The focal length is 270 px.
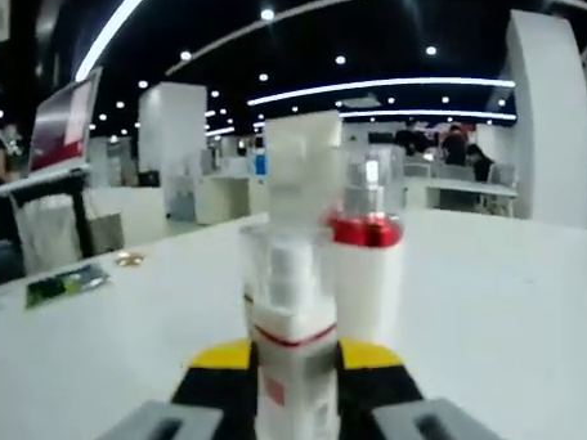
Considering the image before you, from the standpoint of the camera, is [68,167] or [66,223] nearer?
[68,167]

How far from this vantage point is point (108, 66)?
3026 mm

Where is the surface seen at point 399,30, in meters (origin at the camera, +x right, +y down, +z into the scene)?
(1.431, -2.586, 2.777)

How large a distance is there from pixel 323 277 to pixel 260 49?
4.456 metres

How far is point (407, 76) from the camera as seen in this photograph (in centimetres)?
423.1

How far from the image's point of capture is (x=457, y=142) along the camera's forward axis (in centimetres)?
319.7

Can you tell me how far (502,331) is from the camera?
0.636ft

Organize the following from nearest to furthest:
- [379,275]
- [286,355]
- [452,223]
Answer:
[286,355] < [379,275] < [452,223]

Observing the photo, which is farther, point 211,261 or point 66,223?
point 66,223

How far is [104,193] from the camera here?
1730mm

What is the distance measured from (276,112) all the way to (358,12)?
3.436m

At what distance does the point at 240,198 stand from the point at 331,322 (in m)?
3.892

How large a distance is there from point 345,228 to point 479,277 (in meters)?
0.326

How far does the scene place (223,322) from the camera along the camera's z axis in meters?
0.257

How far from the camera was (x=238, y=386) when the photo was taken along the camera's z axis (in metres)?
0.071

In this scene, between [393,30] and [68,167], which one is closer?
[68,167]

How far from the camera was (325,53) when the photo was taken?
3737 mm

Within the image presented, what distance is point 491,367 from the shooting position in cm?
15.4

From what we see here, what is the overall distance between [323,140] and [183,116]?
4.904 meters

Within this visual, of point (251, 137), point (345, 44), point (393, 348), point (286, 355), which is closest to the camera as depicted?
point (286, 355)

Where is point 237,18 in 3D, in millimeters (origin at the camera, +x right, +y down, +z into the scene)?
(-711, -2534, 2636)

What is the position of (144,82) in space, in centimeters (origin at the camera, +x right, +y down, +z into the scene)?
(-273.7, -252.1, 393.3)

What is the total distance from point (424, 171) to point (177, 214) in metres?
3.745
